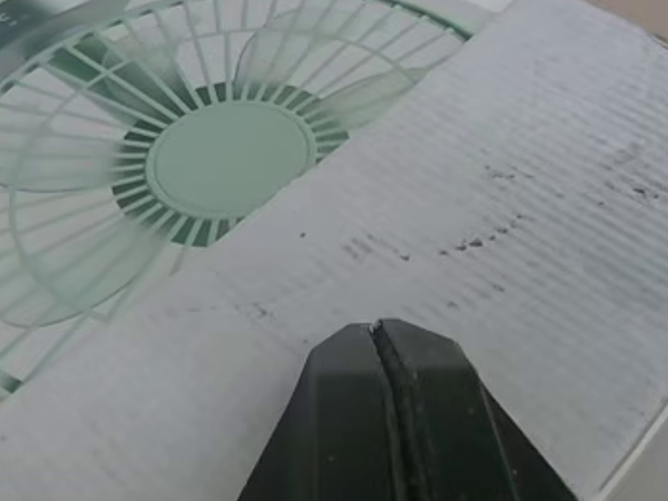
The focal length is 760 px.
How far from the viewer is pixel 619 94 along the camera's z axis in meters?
0.134

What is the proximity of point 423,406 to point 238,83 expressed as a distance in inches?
3.54

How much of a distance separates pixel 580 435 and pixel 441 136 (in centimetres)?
5.8

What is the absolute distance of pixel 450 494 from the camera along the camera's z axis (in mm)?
63

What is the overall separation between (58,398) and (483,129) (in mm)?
81

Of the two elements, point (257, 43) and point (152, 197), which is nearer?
point (152, 197)

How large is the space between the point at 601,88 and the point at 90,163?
0.301 ft

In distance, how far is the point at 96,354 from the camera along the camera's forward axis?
10.7 centimetres

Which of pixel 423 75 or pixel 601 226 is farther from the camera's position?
pixel 423 75

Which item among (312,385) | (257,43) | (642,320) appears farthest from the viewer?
(257,43)

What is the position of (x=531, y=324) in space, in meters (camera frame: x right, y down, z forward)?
(0.028, 0.010, 0.106)

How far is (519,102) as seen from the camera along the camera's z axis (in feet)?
0.444

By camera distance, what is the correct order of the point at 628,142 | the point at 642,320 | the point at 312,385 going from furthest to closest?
the point at 628,142 → the point at 642,320 → the point at 312,385

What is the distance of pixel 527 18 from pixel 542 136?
0.034m

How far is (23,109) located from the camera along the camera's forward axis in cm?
14.6

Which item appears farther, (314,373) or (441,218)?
(441,218)

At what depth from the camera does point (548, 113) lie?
0.133m

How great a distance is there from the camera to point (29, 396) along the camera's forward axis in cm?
10.2

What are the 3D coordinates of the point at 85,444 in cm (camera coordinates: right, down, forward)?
(-3.3, 2.5, 9.7)

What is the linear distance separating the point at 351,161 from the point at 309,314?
0.032 meters

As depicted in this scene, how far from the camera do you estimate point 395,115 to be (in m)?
0.136

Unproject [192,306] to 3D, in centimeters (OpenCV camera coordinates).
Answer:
(-2.1, 0.8, 11.1)

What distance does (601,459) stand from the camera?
0.299ft
